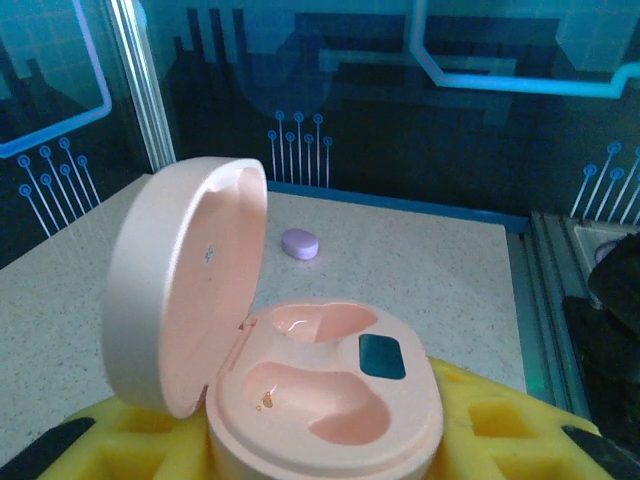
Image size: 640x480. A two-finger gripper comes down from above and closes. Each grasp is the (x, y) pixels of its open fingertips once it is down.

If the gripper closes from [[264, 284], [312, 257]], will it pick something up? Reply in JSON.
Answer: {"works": false, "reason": "finger_hits_object"}

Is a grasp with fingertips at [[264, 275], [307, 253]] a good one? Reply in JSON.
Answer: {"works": false, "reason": "finger_hits_object"}

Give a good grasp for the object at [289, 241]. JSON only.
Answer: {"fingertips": [[280, 262], [322, 237]]}

